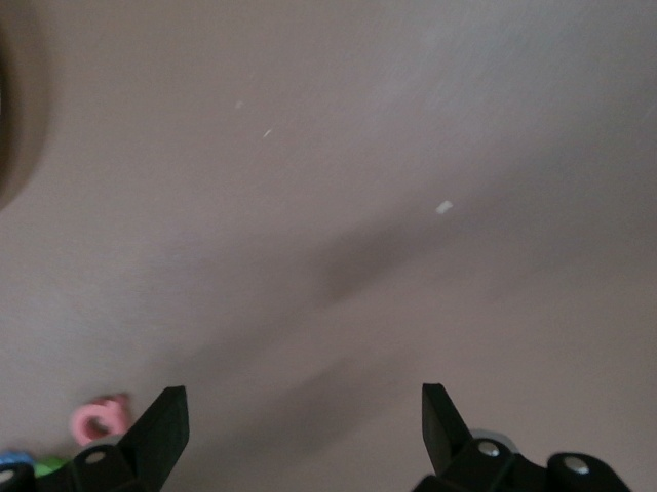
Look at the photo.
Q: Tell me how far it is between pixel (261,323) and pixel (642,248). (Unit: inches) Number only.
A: 9.0
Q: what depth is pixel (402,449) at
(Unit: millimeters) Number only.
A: 252
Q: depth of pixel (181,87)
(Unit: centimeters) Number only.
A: 22.0
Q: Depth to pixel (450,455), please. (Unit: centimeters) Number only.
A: 11.2
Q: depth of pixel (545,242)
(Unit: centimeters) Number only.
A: 22.9
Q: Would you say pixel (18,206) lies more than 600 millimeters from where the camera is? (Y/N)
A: N
